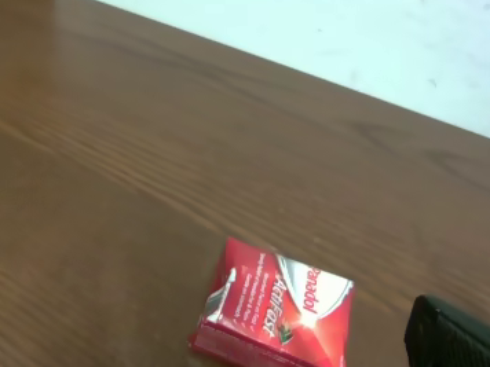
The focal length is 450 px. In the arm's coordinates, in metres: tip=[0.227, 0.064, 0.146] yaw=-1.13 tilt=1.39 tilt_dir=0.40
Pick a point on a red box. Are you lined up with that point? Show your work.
Red box: pixel (274, 320)
Going straight down, the gripper lands: below the image
Offset right in the image ≈ 0.074 m
Offset up in the image ≈ 0.090 m
Image right, in the arm's axes = (cos(yaw), sin(yaw)) = (cos(-1.13), sin(-1.13)) = (0.427, -0.904)
Image up, in the arm's axes = (-sin(yaw), cos(yaw)) = (0.904, 0.427)
Move = offset right · image right + offset up · image up = 0.074 · (0.427, -0.904) + 0.090 · (0.904, 0.427) = (0.113, -0.028) m
Goal = tip + move = (0.227, 0.064) + (0.113, -0.028) = (0.340, 0.036) m
Length of the move = √(0.113² + (-0.028)²) = 0.116 m
Lined up (within 0.02 m)? 0.116 ≥ 0.02, so no
